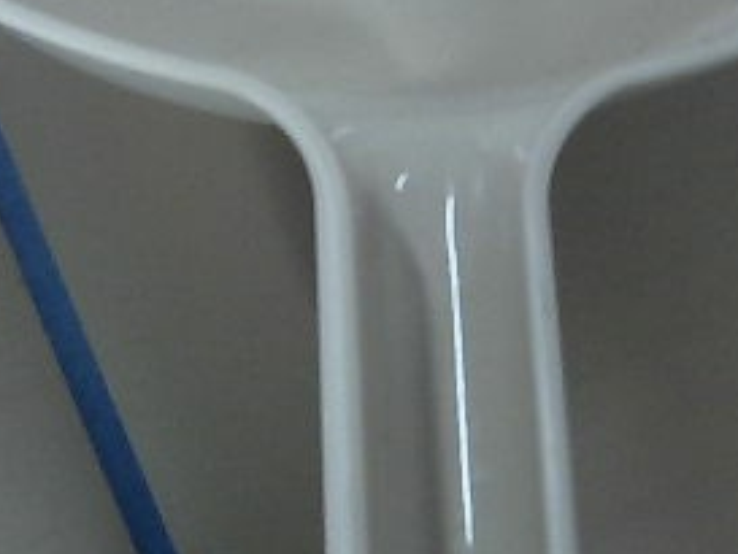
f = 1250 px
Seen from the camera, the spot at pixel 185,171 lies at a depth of 35.8 cm.
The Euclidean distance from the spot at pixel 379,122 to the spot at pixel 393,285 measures 2.1 cm.
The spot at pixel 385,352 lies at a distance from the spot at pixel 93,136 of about 22.6 cm.
